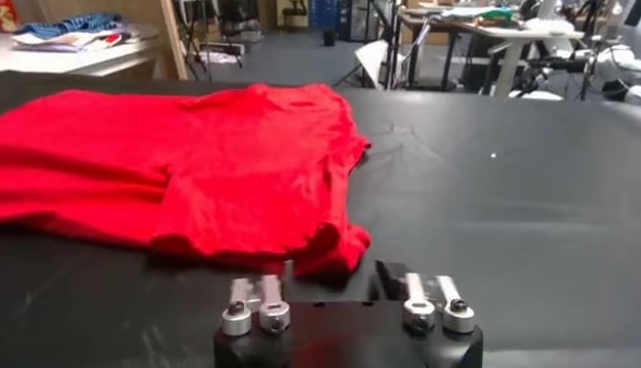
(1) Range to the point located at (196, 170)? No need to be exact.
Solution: roughly 34 centimetres
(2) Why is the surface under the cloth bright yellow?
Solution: It isn't yellow; it's black.
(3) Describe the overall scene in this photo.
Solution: A piece of cloth lies spread out on a dark work surface, with a gripper's metal parts visible at the bottom edge. Behind it is a cluttered workshop-like room with tables, folded fabrics and assorted equipment.
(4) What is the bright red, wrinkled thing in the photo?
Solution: It is a piece of fabric that looks like a garment.
